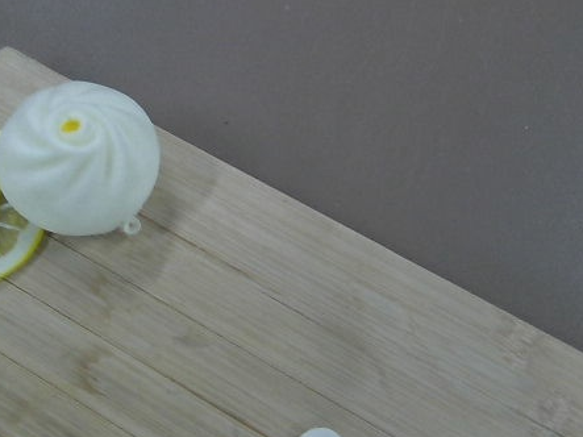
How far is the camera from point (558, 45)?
30.8cm

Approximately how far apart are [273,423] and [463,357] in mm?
75

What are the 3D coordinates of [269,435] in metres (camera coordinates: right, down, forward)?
(-0.008, 0.076, 0.214)

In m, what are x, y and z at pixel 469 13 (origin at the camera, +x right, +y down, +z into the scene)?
(0.088, -0.102, 0.310)

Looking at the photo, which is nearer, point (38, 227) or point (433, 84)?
point (38, 227)

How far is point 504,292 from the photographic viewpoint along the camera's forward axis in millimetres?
258

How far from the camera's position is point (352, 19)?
301mm

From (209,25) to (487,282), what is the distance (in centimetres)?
17.3

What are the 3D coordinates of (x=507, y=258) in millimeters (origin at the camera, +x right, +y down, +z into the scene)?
(91, 17, 264)

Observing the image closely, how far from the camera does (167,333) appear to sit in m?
0.223

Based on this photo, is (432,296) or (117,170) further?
(432,296)

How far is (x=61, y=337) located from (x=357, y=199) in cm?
13.3

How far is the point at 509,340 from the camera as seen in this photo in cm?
23.6

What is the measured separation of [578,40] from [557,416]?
0.187 meters

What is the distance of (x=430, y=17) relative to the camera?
30.6 centimetres

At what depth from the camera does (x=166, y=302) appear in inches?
8.93

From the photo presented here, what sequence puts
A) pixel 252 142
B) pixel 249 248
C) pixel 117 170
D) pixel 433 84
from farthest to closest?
1. pixel 433 84
2. pixel 252 142
3. pixel 249 248
4. pixel 117 170

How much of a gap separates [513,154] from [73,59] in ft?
0.676

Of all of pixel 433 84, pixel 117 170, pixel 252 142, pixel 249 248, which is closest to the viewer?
pixel 117 170

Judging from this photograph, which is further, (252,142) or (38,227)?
(252,142)

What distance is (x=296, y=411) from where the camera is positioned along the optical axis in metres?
0.218

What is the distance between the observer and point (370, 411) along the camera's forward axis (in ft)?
0.724

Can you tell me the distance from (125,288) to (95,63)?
114 mm
